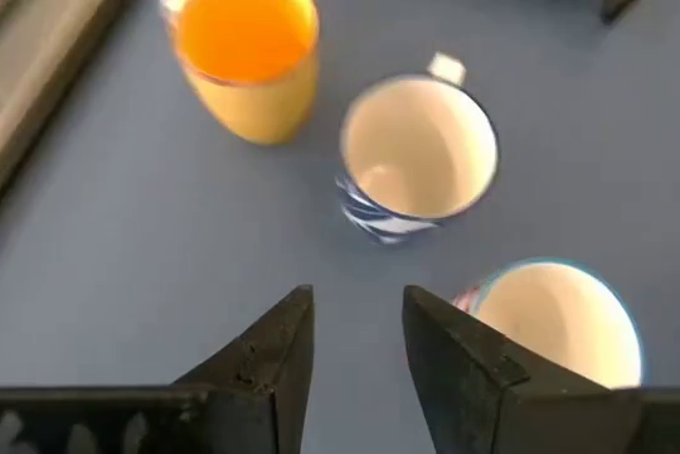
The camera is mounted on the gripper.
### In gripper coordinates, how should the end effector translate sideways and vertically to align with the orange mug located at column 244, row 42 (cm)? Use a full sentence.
The in-plane displacement from the gripper axis to the orange mug located at column 244, row 42 amounts to 6cm left and 8cm up.

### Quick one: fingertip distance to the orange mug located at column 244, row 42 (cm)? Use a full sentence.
From the fingertips, the distance to the orange mug located at column 244, row 42 comes to 22cm.

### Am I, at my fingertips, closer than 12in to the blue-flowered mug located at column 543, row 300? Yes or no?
yes

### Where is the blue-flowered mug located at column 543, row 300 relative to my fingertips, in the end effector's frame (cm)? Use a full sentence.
In the tool frame, the offset from the fingertips to the blue-flowered mug located at column 543, row 300 is 12cm right, 6cm down and 11cm forward.

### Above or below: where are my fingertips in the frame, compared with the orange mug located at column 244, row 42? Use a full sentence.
The fingertips appear below the orange mug located at column 244, row 42 in the frame.

